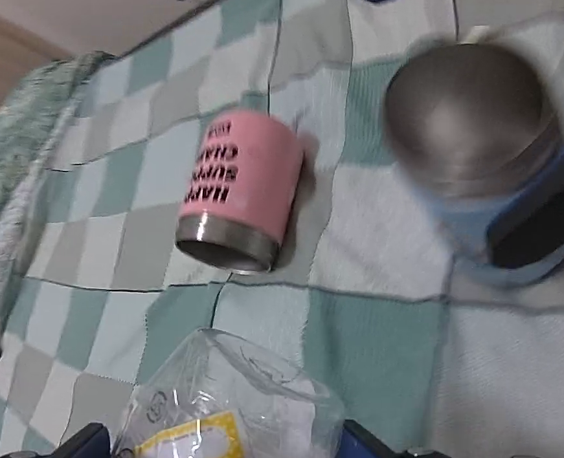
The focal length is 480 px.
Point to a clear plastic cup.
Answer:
[226, 450]

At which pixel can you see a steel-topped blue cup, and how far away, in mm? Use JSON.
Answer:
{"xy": [479, 152], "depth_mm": 147}

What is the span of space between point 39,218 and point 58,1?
1465 mm

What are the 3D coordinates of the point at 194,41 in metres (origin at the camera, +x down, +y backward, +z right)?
(-0.231, -0.550, -0.099)

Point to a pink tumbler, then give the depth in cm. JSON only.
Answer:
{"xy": [239, 191], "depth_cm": 30.4}

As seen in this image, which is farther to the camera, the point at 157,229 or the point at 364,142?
the point at 157,229

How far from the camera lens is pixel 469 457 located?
193 mm

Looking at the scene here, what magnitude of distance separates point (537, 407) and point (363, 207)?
0.521ft

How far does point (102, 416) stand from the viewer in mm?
399

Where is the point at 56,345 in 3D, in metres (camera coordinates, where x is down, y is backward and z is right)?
(0.133, -0.517, -0.267)

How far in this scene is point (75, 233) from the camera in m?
0.595

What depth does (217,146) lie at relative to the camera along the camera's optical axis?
0.322m

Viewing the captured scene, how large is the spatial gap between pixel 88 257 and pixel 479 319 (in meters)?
0.464

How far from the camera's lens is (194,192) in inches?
12.41

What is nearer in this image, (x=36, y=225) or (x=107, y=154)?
(x=107, y=154)

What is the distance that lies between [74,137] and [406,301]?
25.11 inches

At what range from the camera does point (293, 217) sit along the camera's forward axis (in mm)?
336

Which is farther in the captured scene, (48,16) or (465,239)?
(48,16)

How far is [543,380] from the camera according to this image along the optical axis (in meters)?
0.187

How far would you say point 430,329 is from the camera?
23.4 cm
